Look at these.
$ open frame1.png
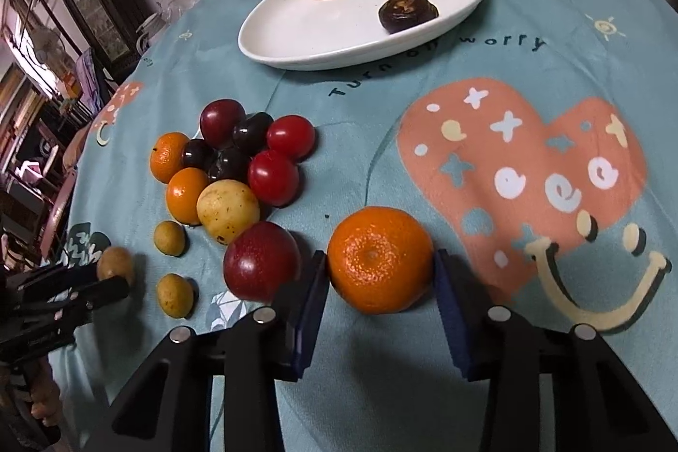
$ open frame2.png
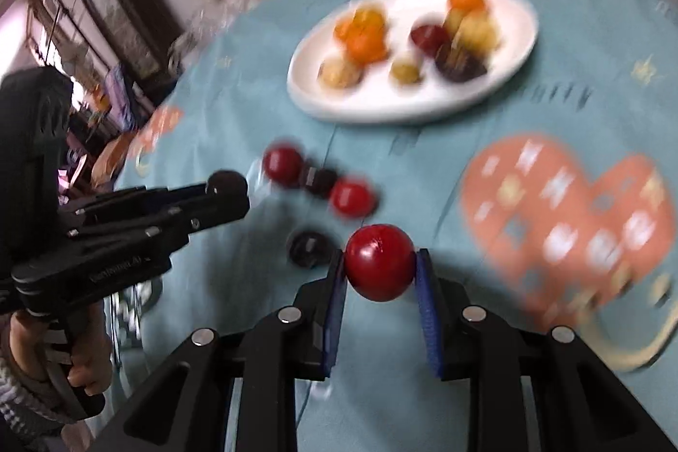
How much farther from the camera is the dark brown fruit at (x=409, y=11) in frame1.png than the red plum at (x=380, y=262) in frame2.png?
4in
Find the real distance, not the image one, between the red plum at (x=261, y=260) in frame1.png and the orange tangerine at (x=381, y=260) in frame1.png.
approx. 2in
